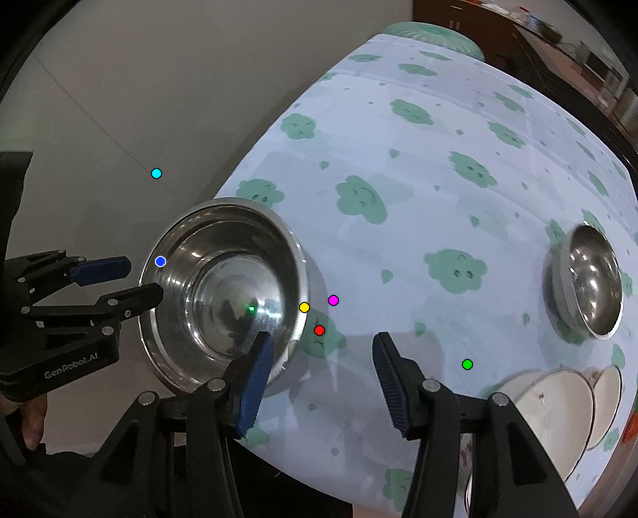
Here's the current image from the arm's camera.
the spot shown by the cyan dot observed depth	40 cm.
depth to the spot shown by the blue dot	21 cm.
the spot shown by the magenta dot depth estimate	23 cm.
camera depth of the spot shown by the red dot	22 cm.
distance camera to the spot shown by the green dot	19 cm.
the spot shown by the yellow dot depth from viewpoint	17 cm.
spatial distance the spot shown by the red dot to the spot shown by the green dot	15 cm.
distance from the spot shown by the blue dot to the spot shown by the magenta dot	18 cm.
